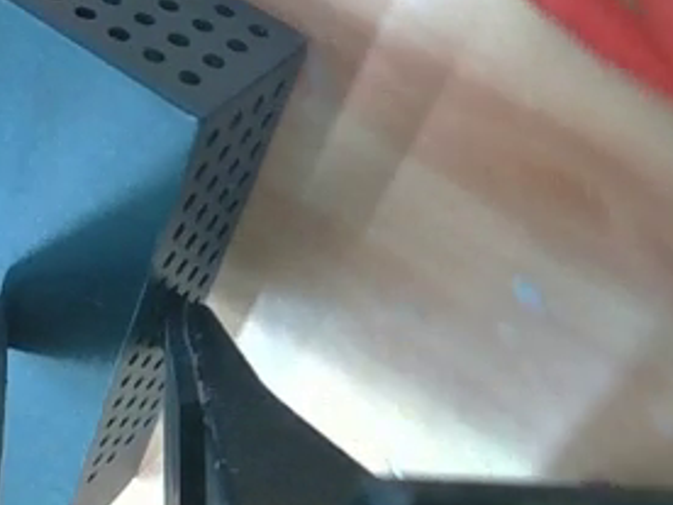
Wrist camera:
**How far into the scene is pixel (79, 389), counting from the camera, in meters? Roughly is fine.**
Approx. 0.14 m

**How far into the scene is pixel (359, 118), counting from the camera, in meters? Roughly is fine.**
Approx. 0.13 m

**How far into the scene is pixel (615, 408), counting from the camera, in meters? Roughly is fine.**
Approx. 0.14 m

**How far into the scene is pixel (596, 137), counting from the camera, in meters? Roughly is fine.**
Approx. 0.12 m

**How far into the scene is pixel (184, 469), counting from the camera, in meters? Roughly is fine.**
Approx. 0.10 m

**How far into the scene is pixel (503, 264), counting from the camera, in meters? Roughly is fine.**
Approx. 0.13 m

